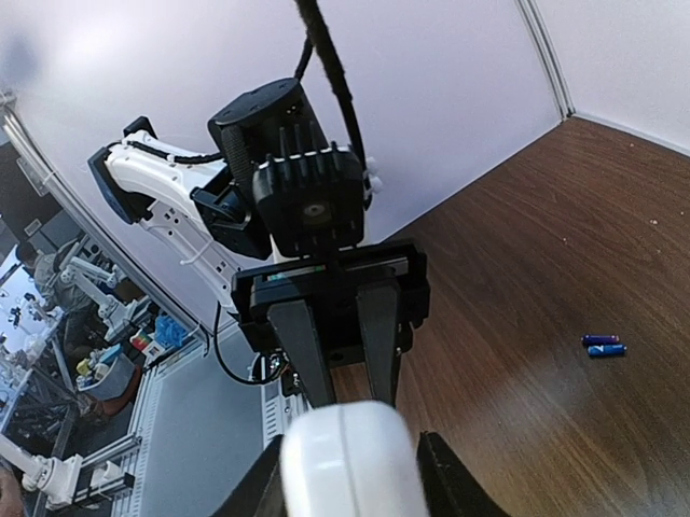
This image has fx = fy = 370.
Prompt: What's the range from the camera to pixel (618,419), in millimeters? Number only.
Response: 267

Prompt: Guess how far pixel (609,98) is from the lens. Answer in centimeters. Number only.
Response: 55.8

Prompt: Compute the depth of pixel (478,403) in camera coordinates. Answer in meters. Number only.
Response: 0.378

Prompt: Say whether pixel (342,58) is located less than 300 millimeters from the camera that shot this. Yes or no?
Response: no

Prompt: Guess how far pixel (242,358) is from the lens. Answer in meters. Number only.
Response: 0.691

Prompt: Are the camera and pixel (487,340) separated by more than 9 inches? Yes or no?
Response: yes

